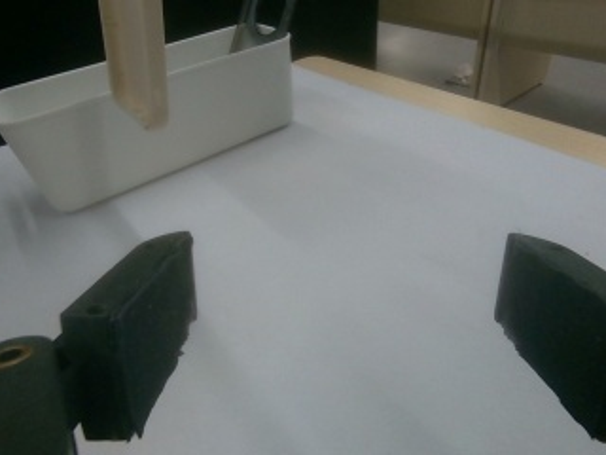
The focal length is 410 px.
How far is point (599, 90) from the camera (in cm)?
200.0
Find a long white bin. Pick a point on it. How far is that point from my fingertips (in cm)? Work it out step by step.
Where the fingertips would meet: pixel (342, 251), depth ≈ 11.2 cm
Long white bin: pixel (88, 154), depth ≈ 35.0 cm
Ahead = object depth - fingertip depth = 35.0 - 11.2 = 23.8 cm
Right of the fingertips ≈ -19.8 cm
Down from the fingertips ≈ -6.9 cm
Total distance = sqrt(ahead^2 + right^2 + down^2) = sqrt(23.8^2 + (-19.8)^2 + (-6.9)^2) = 31.7 cm
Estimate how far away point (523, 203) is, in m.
0.33
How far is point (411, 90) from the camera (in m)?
0.57
